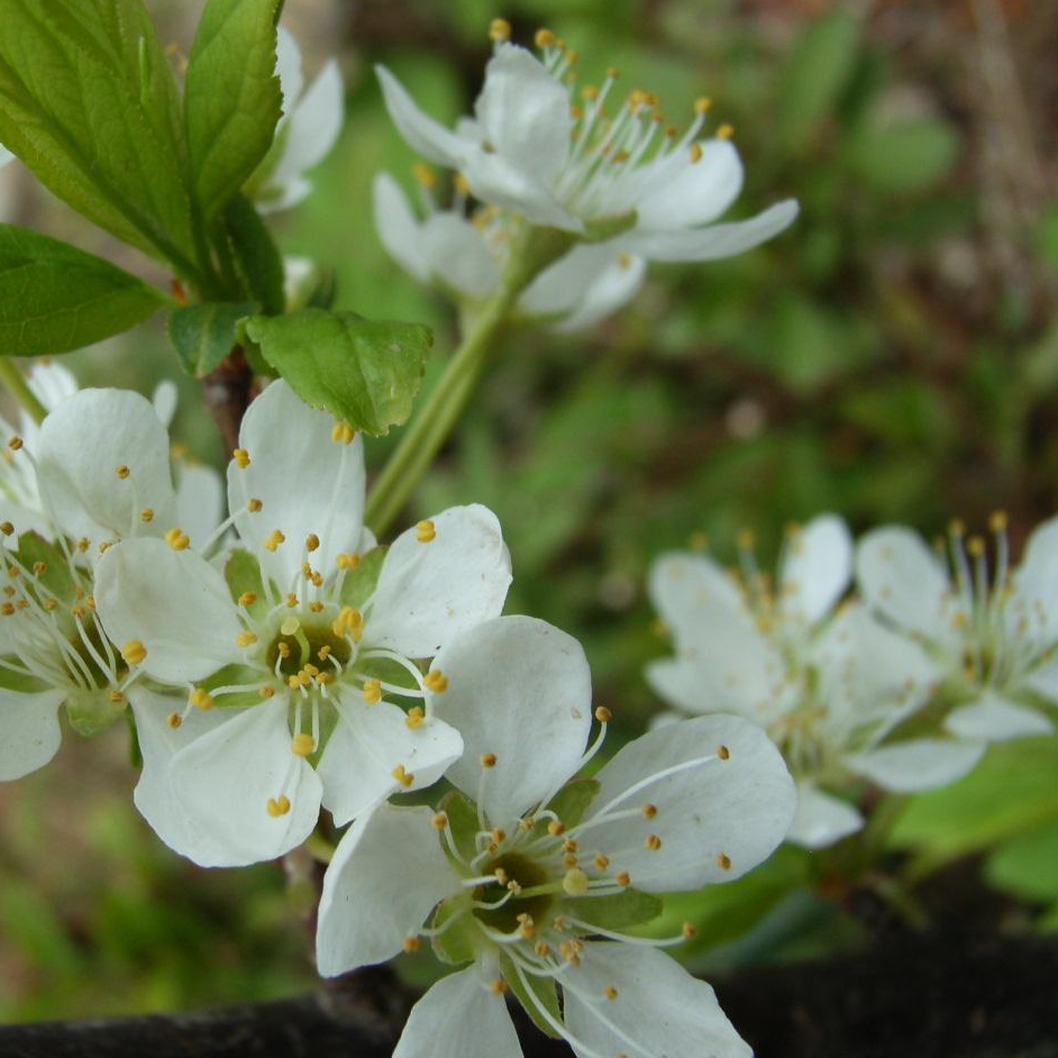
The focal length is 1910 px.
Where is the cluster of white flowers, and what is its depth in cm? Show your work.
Pixel: (562, 187)
Edges: (381, 175), (797, 207)
Apparent size = √((797 − 381)² + (207 − 175)²) = 417 px
True size ≈ 2.4 cm
Distance = focal length × true size / apparent size = 1910 × 2.4 / 417 = 11.0 cm
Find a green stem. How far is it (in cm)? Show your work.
Pixel: (446, 399)
Edges: (371, 528), (526, 237)
Apparent size = √((526 − 371)² + (528 − 237)²) = 330 px
True size ≈ 1.8 cm
Distance = focal length × true size / apparent size = 1910 × 1.8 / 330 = 10.4 cm
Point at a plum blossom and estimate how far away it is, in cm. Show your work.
Pixel: (298, 640)
Edges: (242, 860), (349, 429)
Apparent size = √((349 − 242)² + (860 − 429)²) = 444 px
True size ≈ 2.1 cm
Distance = focal length × true size / apparent size = 1910 × 2.1 / 444 = 9.0 cm
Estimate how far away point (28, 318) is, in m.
0.089
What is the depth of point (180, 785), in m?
0.085
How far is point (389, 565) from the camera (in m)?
0.092
